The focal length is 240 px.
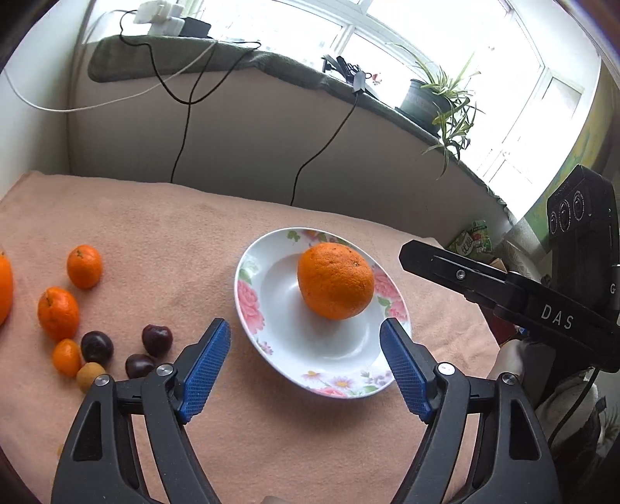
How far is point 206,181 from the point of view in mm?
403

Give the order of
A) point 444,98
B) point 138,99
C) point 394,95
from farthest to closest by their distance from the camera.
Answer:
point 394,95 → point 444,98 → point 138,99

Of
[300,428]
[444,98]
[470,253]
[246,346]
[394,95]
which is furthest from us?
[394,95]

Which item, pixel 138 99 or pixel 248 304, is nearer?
pixel 248 304

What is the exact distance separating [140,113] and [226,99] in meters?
0.153

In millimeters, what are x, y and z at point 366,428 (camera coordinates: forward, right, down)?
(159, 52, 144)

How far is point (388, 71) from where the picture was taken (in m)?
0.921

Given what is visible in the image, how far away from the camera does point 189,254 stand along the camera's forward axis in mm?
213

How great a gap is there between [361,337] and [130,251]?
24.2cm

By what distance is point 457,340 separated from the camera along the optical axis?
0.288m

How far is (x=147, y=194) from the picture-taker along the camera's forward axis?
0.236 metres

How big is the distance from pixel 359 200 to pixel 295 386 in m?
0.459

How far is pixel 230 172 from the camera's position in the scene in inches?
15.88

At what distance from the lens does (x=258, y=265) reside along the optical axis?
0.211 metres

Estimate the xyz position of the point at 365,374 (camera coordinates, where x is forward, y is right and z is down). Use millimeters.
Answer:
(180, 51, 98)

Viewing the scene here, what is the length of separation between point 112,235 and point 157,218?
0.055 metres

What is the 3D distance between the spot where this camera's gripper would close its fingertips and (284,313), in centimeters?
8.3

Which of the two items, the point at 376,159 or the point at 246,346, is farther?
the point at 376,159

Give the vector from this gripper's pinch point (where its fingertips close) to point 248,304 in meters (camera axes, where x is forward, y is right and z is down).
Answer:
(0.047, -0.043, 0.001)

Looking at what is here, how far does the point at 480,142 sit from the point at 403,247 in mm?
2007

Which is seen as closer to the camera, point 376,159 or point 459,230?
point 376,159

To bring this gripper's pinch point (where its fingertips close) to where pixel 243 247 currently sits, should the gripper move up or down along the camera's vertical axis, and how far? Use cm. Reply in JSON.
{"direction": "up", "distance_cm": 4.6}

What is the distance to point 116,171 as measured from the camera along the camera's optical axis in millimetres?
327

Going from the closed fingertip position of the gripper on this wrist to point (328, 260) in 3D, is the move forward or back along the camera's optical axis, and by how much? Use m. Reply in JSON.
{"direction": "forward", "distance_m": 0.069}

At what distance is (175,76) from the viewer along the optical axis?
0.818ft

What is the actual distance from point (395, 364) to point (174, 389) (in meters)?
0.086

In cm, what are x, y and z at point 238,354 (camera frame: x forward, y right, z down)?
(17.2, -5.2, 7.6)
